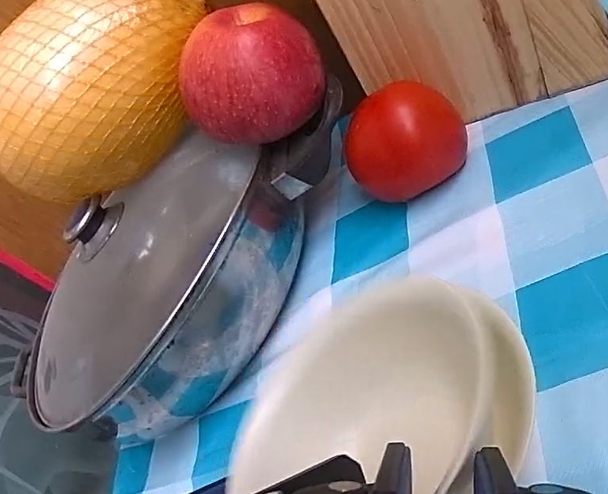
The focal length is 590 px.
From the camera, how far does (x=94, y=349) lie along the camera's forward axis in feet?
1.066

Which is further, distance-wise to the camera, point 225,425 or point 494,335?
point 225,425

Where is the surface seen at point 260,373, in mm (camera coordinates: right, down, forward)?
(-28, 75, 351)

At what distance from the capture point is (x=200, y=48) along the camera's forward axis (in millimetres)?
301

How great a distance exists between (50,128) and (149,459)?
23.1 centimetres

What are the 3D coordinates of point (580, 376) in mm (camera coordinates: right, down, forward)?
(108, 50, 208)

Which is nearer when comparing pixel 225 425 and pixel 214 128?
pixel 214 128

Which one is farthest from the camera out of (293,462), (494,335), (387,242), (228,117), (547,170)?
(387,242)

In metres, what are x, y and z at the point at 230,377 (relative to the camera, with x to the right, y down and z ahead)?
(-0.045, 0.076, 0.342)

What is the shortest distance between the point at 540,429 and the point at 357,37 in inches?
9.33

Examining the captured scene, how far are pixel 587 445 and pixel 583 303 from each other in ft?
0.209

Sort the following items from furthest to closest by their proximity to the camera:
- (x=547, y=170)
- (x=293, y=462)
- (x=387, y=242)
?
(x=387, y=242)
(x=547, y=170)
(x=293, y=462)

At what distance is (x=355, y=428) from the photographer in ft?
0.638

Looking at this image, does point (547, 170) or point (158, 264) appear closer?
point (547, 170)

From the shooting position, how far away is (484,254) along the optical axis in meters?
0.283

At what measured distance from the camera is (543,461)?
7.84 inches

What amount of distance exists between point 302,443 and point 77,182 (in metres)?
0.234

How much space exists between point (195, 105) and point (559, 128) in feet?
0.651

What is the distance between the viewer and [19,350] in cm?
77.0

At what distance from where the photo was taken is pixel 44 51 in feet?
0.999

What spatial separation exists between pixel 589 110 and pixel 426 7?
10.6 cm

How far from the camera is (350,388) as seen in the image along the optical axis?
0.643ft

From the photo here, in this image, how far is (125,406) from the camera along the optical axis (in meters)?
0.308
